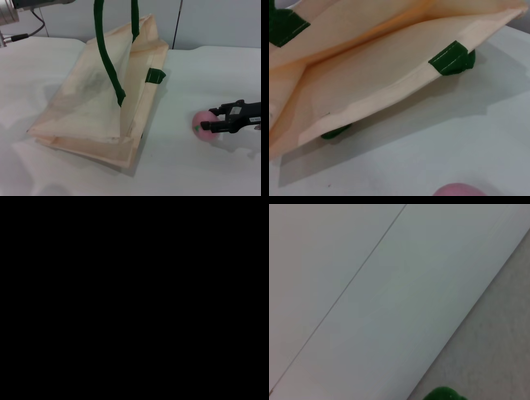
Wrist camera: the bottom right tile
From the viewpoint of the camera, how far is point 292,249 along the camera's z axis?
11.72 inches

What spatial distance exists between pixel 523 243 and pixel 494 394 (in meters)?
0.618

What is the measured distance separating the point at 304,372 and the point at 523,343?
0.968 m

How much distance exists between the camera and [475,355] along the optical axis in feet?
4.091

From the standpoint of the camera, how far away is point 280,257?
293 millimetres

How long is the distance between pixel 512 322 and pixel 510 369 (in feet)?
0.603

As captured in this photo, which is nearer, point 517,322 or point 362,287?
point 362,287

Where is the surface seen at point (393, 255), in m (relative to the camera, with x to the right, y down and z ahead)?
(-0.009, -0.072, 0.458)

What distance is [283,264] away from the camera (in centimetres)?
30.1

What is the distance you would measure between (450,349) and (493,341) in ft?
0.585

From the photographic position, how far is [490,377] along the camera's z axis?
1.219 m

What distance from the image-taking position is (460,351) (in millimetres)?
1269

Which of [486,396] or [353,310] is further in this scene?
[486,396]

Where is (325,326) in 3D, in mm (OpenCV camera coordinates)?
(-107, 35, 425)

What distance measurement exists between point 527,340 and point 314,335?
0.986 metres

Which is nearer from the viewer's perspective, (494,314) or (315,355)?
(315,355)

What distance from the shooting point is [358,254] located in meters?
0.386

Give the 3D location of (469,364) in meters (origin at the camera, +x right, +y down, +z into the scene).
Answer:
(0.291, 0.260, 1.252)

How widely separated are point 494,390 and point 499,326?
0.254m

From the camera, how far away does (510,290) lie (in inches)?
48.23

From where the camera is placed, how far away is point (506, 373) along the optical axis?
1.197 meters
